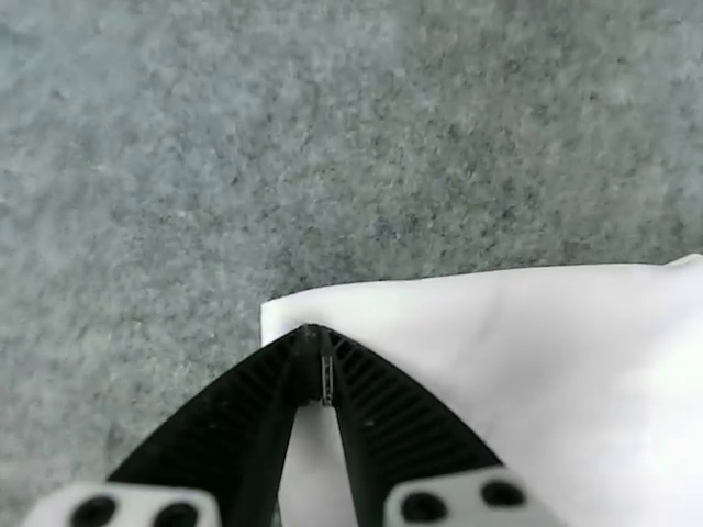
<question>How far back from the lens is the white shirt at column 527, row 363? Measure in millimetres.</question>
<answer>131</answer>
<question>How far back from the lens is the point at column 645, row 244? Measure in millimetres.</question>
<answer>137</answer>
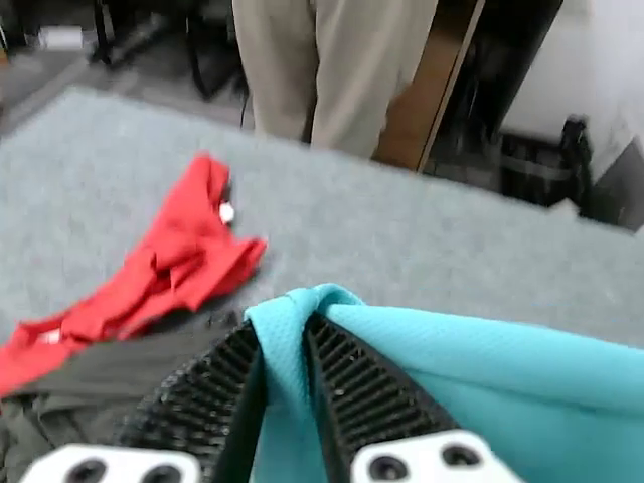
<question>How far back from the lens is the dark grey shirt at column 92, row 373? Measure in millimetres.</question>
<answer>363</answer>
<question>How far back from the lens is the point at column 350, row 142? Measure in millimetres.</question>
<answer>797</answer>
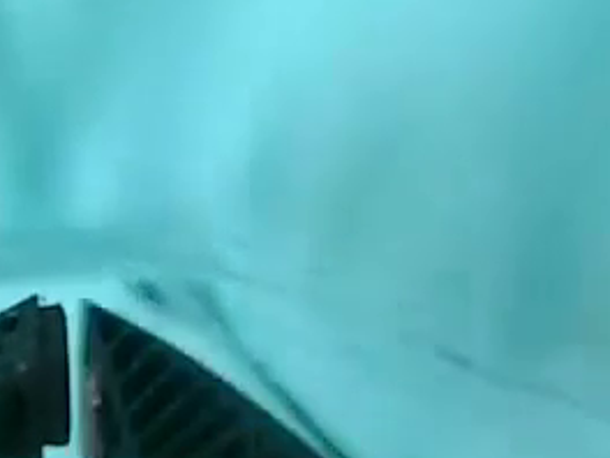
<question>How far back from the lens is the point at column 112, row 190? Measure in millimetres.</question>
<answer>151</answer>
<question>How far back from the lens is the point at column 19, row 246? Measure in millimetres.</question>
<answer>151</answer>
